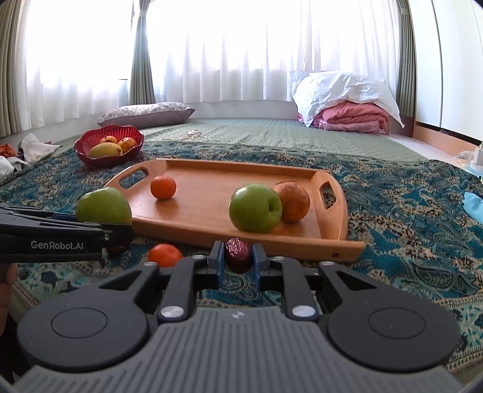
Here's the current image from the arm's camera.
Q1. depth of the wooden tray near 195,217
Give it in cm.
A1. Approximately 29.4 centimeters

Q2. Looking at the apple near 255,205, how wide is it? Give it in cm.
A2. Approximately 5.8 centimeters

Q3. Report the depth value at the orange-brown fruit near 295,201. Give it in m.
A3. Approximately 0.263 meters

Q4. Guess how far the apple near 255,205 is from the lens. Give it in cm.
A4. Approximately 23.1 centimeters

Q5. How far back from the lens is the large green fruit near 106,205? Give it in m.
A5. Approximately 0.173 meters

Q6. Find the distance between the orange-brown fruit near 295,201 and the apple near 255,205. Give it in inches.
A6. Approximately 2.4 inches

